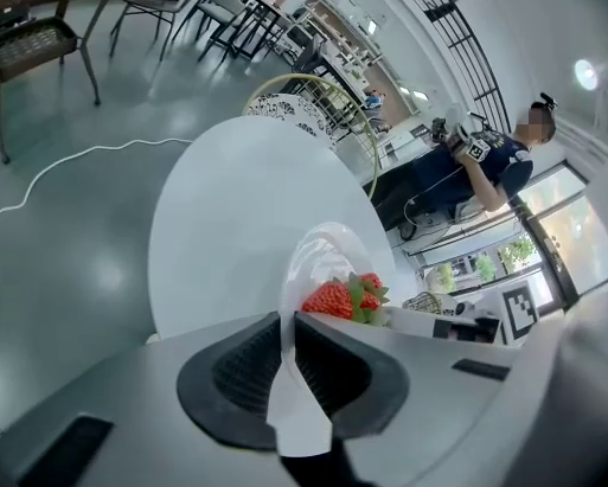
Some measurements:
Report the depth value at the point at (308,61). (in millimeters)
1137
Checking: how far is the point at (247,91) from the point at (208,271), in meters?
1.94
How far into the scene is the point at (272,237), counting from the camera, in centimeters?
17
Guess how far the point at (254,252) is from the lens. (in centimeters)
15
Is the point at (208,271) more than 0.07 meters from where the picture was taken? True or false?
true
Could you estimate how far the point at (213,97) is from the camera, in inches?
39
